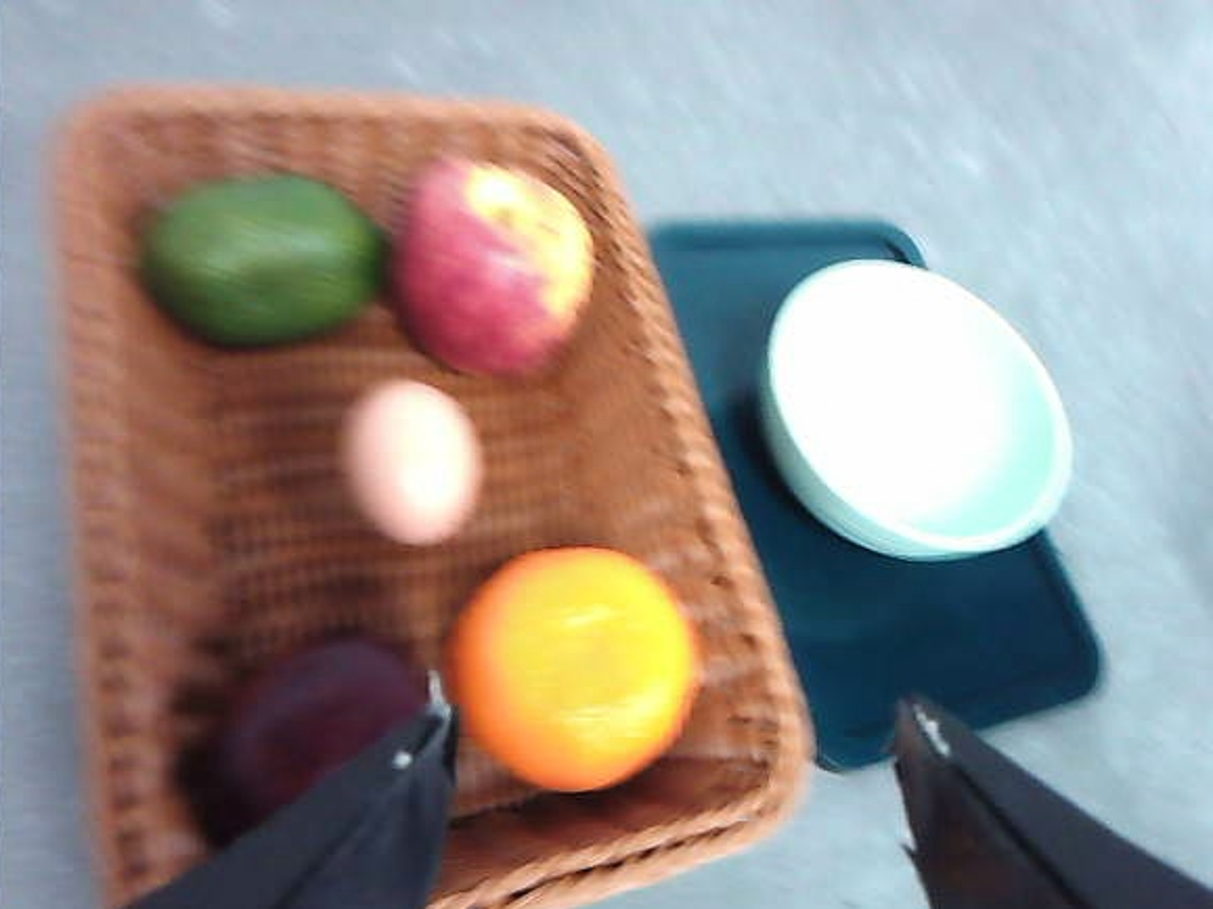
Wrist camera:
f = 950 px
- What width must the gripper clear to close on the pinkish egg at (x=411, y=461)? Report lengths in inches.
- 1.9 in wide.
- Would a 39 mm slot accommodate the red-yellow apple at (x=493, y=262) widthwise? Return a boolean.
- false
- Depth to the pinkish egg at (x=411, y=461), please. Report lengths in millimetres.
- 321 mm, roughly.
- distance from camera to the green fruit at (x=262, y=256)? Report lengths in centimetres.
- 32.0 cm from the camera.
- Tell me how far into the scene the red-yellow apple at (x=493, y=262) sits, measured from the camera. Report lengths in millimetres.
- That's 331 mm.
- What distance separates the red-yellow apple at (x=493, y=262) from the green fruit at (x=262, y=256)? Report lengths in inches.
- About 3.0 in.
